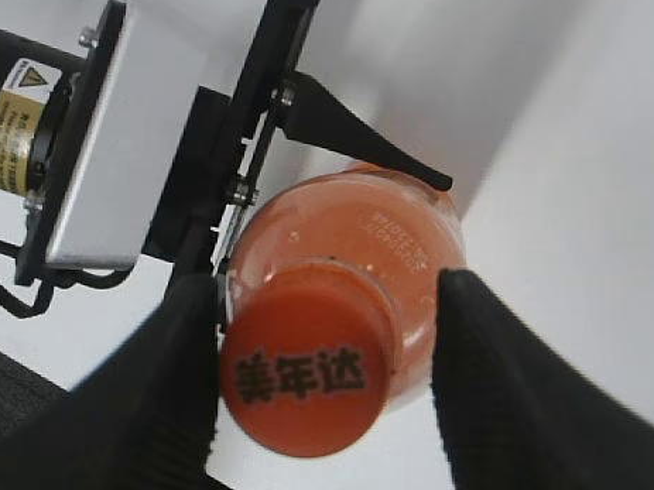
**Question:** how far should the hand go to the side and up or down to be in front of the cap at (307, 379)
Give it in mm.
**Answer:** left: 4 mm, then down: 4 mm

